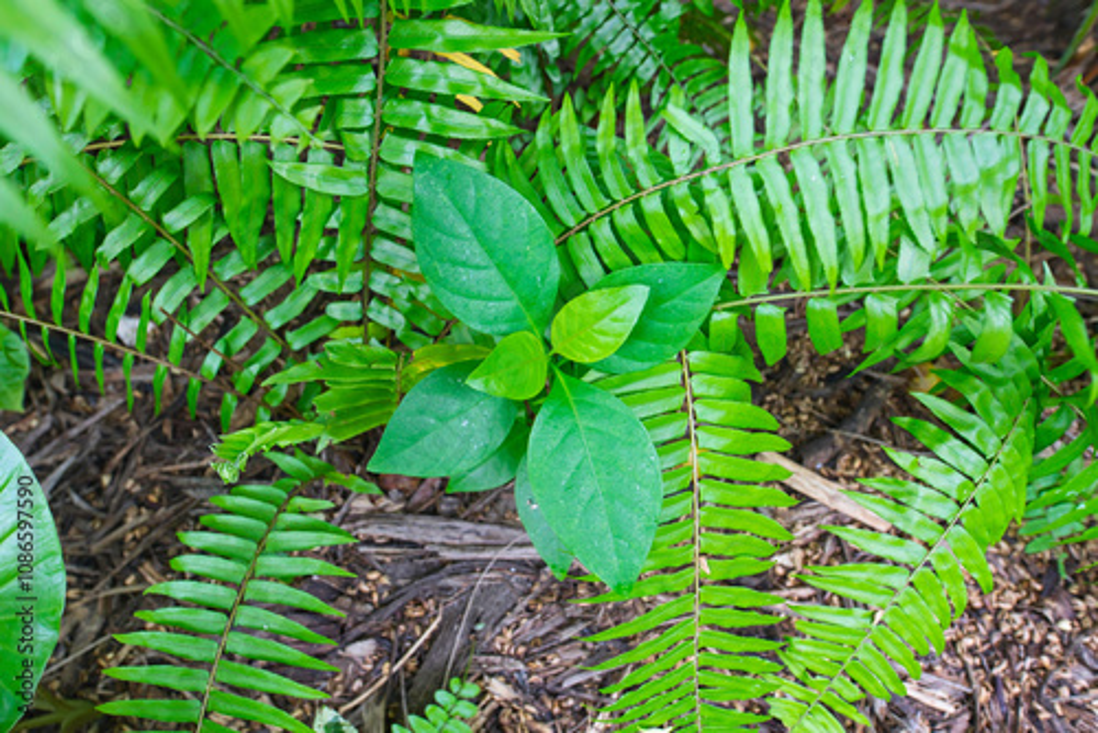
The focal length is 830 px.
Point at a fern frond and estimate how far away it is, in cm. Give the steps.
Pixel: (334, 407)
Edges: (214, 466), (398, 361)
Apparent size = sqrt((398 - 214)^2 + (466 - 361)^2) = 212 px
Actual size ≈ 11.8 cm
Distance from the camera = focal length * actual size / apparent size = 830 * 11.8 / 212 = 46.2 cm
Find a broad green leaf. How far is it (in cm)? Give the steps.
Pixel: (596, 479)
Edges: (563, 374), (626, 589)
Apparent size = sqrt((626 - 563)^2 + (589 - 374)^2) = 224 px
Actual size ≈ 10.6 cm
Distance from the camera = focal length * actual size / apparent size = 830 * 10.6 / 224 = 39.3 cm
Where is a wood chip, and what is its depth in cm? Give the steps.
Pixel: (824, 492)
Edges: (763, 453), (888, 529)
Apparent size = sqrt((888 - 763)^2 + (529 - 453)^2) = 146 px
Actual size ≈ 10.6 cm
Distance from the camera = focal length * actual size / apparent size = 830 * 10.6 / 146 = 60.3 cm
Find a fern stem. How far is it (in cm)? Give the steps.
Pixel: (189, 260)
Edges: (88, 170), (290, 350)
Apparent size = sqrt((290 - 88)^2 + (350 - 170)^2) = 271 px
Actual size ≈ 16.4 cm
Distance from the camera = focal length * actual size / apparent size = 830 * 16.4 / 271 = 50.2 cm
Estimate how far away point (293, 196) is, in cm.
46.6
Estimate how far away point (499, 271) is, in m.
0.412
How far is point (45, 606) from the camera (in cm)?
40.6
